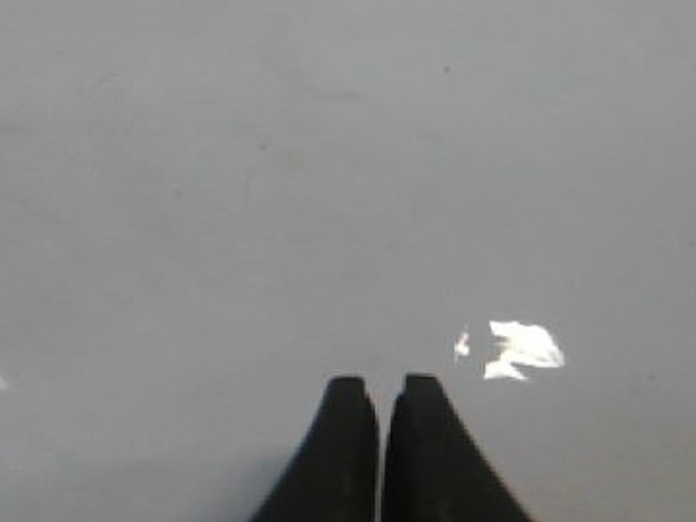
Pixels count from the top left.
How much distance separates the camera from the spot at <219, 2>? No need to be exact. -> It's about 15 centimeters away.
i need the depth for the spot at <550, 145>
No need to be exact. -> That's 14 centimeters.
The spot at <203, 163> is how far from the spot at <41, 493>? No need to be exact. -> Roughly 5 centimeters.
